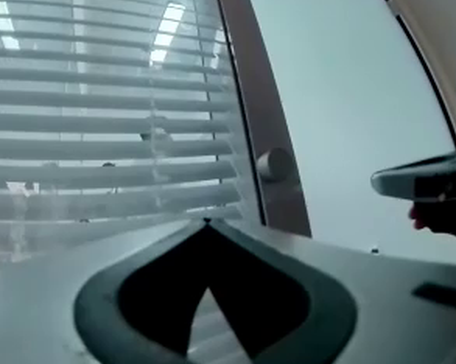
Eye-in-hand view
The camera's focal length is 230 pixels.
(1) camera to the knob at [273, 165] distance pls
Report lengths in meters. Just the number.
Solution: 0.201
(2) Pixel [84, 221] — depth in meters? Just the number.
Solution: 0.165
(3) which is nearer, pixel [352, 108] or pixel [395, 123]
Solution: pixel [352, 108]
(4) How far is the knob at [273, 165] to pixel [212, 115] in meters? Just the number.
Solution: 0.073
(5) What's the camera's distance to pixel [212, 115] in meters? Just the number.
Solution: 0.214
